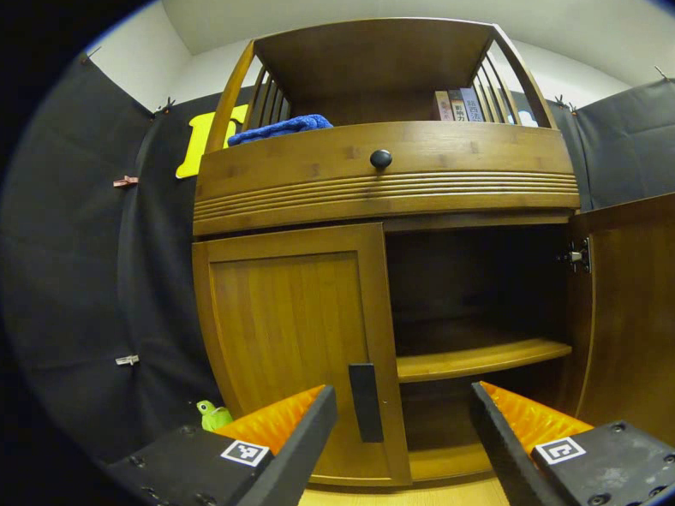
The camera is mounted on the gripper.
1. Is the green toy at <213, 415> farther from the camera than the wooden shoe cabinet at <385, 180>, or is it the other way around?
green toy
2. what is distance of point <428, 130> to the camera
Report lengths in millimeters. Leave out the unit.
319
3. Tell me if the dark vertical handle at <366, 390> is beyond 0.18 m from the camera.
yes
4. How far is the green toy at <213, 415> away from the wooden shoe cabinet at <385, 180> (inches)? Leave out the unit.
25.3
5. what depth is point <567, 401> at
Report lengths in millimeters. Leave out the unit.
247
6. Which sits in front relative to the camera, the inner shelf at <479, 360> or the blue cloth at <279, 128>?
inner shelf
